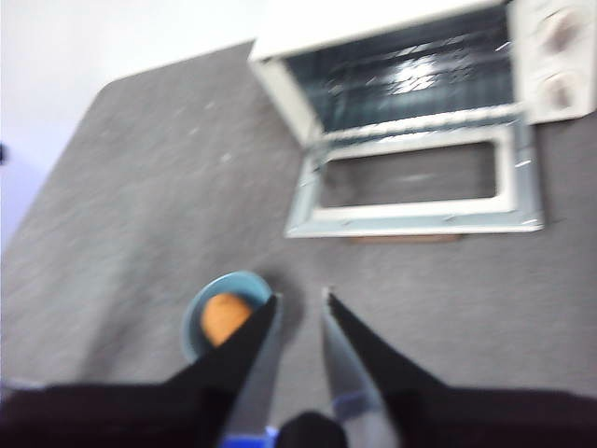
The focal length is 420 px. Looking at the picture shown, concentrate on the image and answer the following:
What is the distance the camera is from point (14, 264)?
839mm

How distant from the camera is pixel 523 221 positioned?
0.426m

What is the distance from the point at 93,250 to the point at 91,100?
1.857 feet

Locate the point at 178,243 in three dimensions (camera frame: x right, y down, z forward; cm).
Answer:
(-20.5, 3.3, 67.9)

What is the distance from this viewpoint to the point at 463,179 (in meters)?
0.528

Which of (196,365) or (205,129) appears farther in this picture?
(205,129)

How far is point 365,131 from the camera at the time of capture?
576mm

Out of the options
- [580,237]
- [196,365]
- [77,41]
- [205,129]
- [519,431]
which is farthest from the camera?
[77,41]

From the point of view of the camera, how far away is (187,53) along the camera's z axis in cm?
100.9

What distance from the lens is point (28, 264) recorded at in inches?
32.24

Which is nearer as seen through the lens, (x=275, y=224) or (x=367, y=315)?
(x=367, y=315)

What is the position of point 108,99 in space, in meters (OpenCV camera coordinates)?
(-0.494, -0.309, 1.059)

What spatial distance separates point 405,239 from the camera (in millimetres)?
517

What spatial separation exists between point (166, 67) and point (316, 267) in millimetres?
730

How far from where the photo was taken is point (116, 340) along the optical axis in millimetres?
624

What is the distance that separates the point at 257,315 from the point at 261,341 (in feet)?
0.052

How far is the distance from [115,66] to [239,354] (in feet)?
3.842
